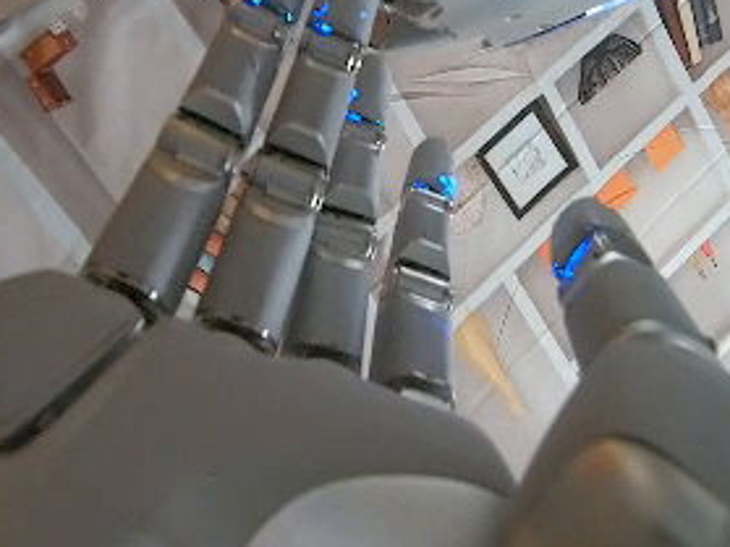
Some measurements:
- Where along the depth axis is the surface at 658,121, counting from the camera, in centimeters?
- Approximately 75.9 cm.
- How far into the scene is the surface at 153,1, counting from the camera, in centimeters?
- Approximately 53.7 cm.
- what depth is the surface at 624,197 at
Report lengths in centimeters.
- Approximately 75.9 cm.
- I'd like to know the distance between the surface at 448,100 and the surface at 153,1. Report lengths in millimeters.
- Approximately 328 mm.
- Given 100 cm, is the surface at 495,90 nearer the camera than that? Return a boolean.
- True
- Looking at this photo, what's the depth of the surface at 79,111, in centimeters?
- Approximately 53.0 cm.
